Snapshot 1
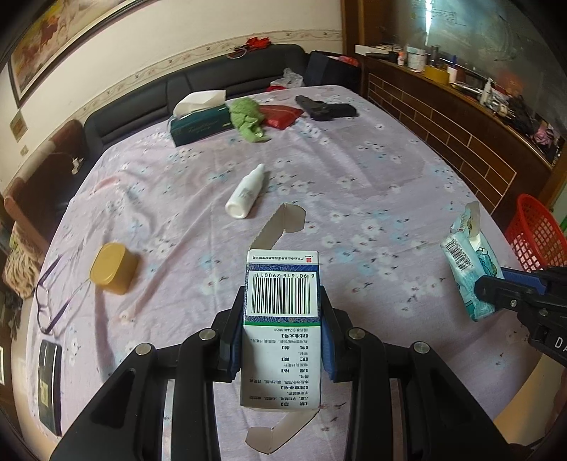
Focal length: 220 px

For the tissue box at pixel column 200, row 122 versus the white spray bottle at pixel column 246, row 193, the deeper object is the tissue box.
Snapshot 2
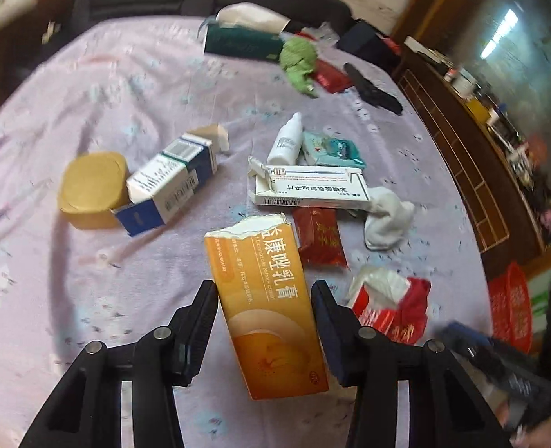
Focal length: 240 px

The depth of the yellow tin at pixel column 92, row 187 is fifteen centimetres.
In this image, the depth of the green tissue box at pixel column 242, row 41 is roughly thirty-three centimetres.
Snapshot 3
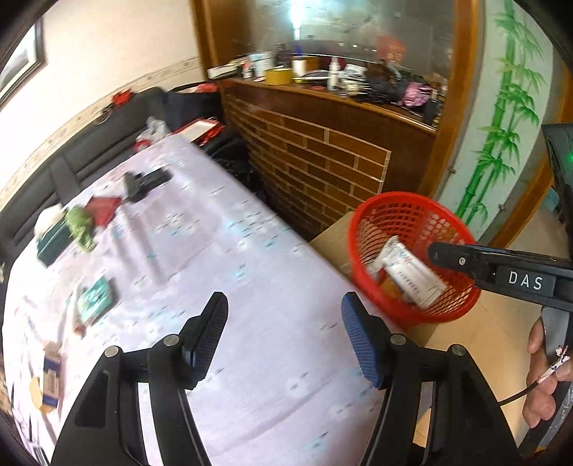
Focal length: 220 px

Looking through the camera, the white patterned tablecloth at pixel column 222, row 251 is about thirty centimetres away.
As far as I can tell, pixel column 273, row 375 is twenty centimetres from the camera.
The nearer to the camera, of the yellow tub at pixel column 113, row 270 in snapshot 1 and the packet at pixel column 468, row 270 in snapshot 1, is the packet.
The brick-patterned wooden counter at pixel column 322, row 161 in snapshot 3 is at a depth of seventy centimetres.
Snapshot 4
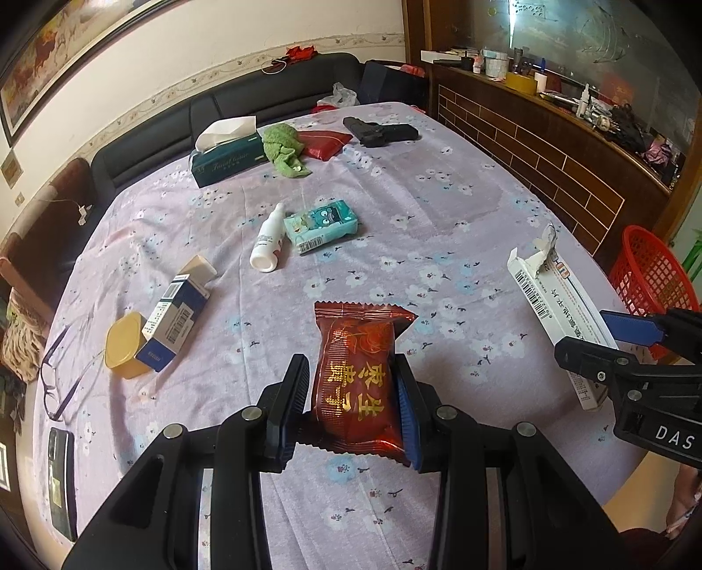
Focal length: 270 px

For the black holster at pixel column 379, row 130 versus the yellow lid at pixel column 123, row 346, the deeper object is the black holster.
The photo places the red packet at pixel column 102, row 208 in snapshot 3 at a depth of thirty-seven centimetres.
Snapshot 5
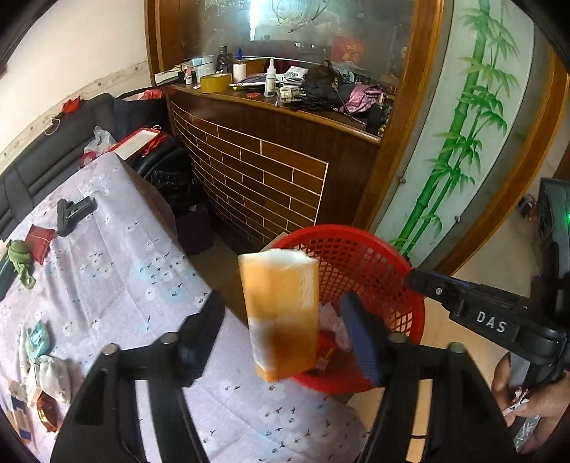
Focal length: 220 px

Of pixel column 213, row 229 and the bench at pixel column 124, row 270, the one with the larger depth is pixel column 213, row 229.
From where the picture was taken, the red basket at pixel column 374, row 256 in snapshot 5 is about twenty-eight centimetres away.
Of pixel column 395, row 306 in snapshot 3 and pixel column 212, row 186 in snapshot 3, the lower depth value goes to pixel column 395, row 306 in snapshot 3.
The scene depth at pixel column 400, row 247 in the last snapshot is sixty-five centimetres.
